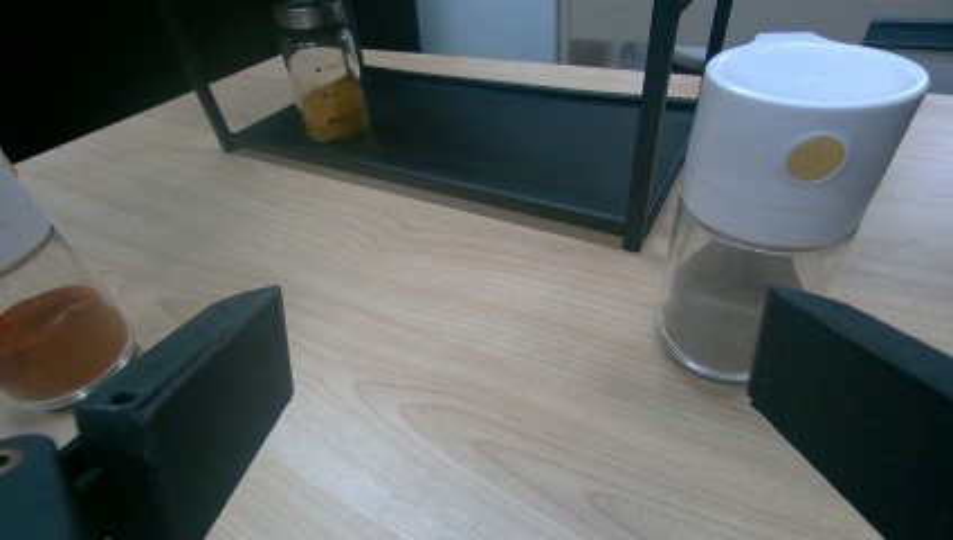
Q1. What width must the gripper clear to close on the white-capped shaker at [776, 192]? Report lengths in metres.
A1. 0.053 meters

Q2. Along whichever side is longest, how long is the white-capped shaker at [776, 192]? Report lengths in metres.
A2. 0.120 meters

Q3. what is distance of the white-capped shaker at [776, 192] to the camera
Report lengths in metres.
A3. 0.136 meters

